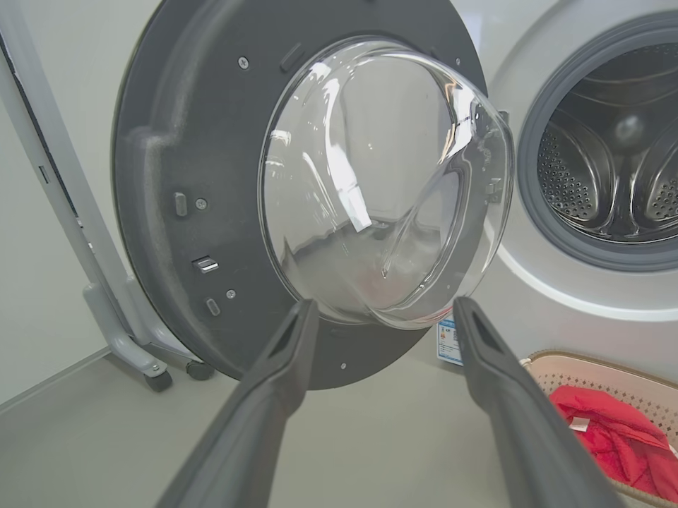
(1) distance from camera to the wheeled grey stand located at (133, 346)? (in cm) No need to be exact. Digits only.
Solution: 81
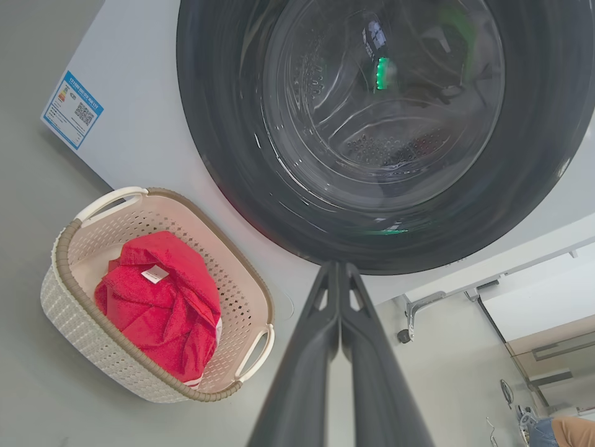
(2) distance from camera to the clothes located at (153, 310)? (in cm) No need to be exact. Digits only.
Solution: 43
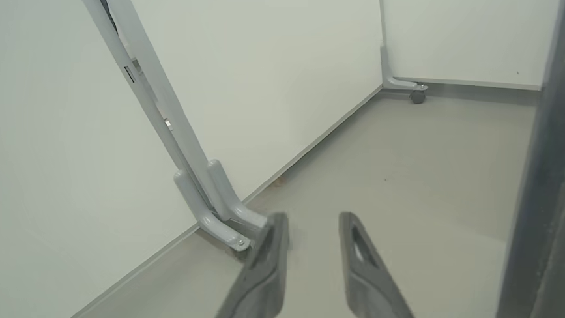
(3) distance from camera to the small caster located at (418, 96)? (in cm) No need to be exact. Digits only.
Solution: 115
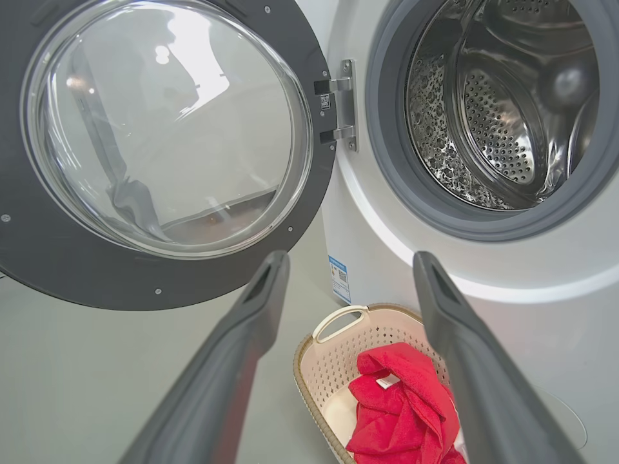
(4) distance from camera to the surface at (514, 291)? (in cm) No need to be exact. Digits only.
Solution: 38
